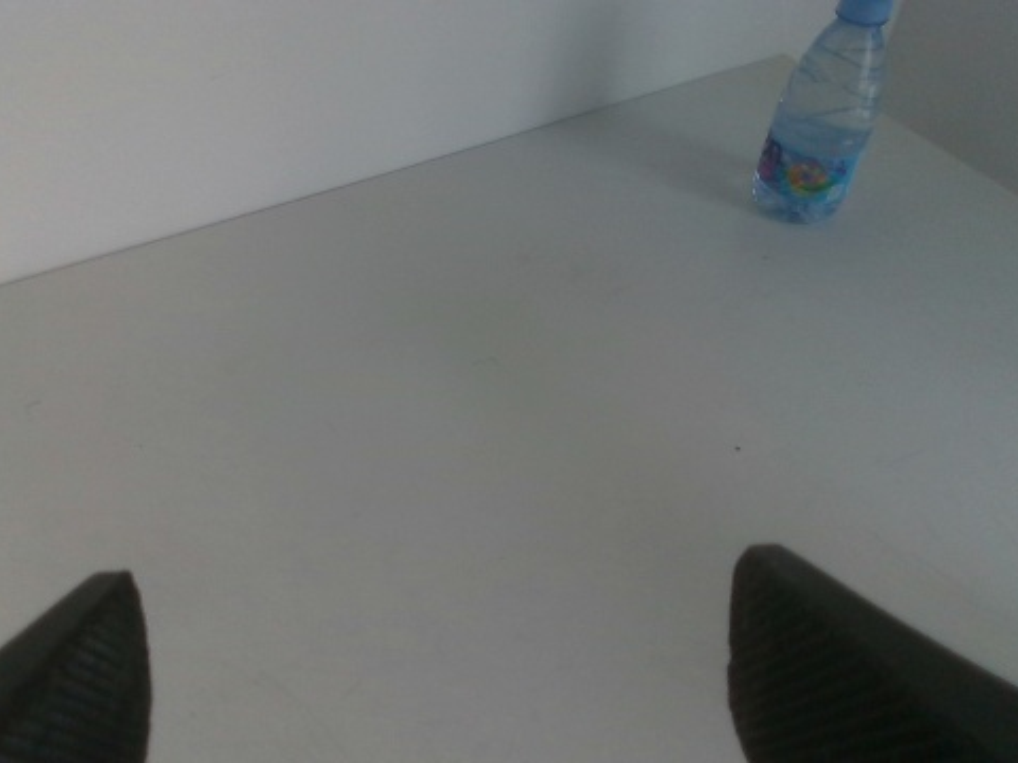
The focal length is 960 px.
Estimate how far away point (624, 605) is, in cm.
48.0
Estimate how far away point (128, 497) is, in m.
0.523
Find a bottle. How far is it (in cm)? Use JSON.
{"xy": [830, 98], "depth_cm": 63.6}
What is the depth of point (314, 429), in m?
0.559
